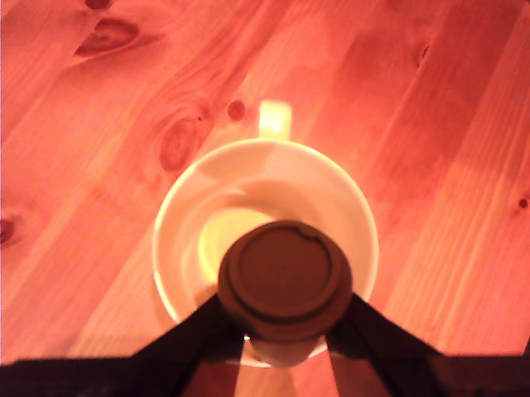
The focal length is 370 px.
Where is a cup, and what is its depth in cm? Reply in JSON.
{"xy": [249, 184], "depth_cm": 18.2}
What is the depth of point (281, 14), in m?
0.242
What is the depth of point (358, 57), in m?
0.243
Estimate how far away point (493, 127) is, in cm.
24.4
